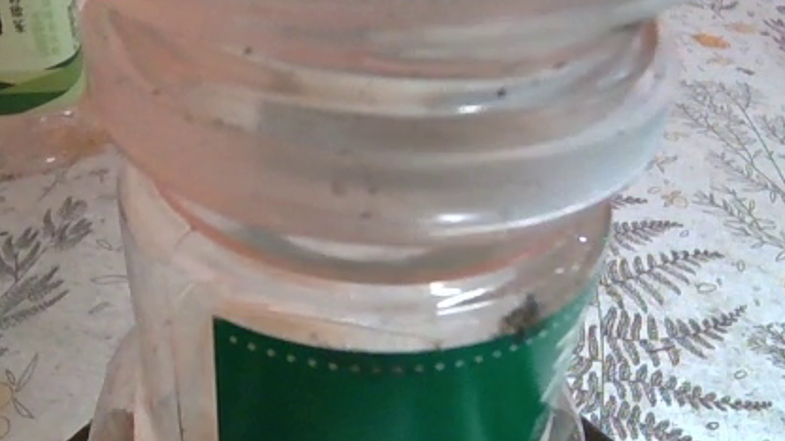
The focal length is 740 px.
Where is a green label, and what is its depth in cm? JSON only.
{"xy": [333, 438], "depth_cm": 5.5}
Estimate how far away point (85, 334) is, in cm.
22.4
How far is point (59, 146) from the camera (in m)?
0.295
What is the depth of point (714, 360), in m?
0.226
